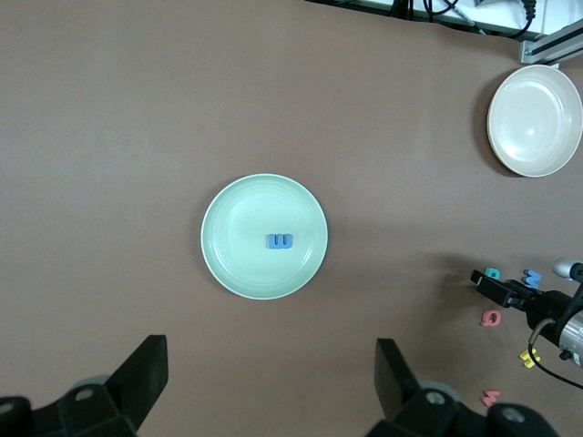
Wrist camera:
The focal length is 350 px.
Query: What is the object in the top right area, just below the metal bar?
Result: It is a round white dish.
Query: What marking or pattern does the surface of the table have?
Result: The tabletop is a plain brownish-grey with no bold pattern.
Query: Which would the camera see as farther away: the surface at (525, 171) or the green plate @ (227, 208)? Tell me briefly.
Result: The surface at (525, 171) is the more distant one.
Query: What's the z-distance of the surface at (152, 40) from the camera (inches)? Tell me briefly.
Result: Depth: 20.7 inches.
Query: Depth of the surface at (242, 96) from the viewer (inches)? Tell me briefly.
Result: That's 21.9 inches.
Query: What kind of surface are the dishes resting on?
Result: A flat, brownish-grey tabletop
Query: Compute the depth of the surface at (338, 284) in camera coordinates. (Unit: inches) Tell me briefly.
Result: It's roughly 24.0 inches from the lens.
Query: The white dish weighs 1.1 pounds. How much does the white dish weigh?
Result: 1.1 pounds
